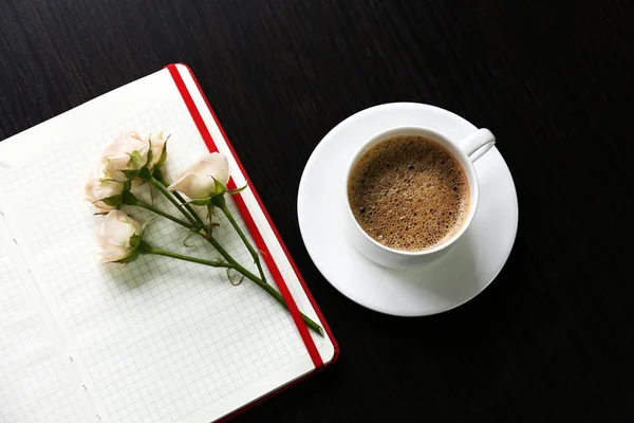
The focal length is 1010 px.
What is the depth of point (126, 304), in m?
0.659
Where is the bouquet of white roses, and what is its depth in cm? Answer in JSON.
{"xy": [189, 182], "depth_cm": 62.7}
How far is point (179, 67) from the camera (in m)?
0.686
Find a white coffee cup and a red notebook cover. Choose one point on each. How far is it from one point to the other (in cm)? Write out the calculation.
White coffee cup: pixel (465, 161), depth ≈ 62.2 cm
Red notebook cover: pixel (258, 235), depth ≈ 66.8 cm
Gap in the image plane ≈ 13.8 cm
Depth gap = 66.8 − 62.2 = 4.6 cm
Total distance = √(gap in the image plane² + depth gap²) = √(13.8² + 4.6²) = 14.5 cm
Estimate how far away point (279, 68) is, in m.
0.701
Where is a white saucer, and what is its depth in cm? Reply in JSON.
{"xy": [417, 280], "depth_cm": 64.5}
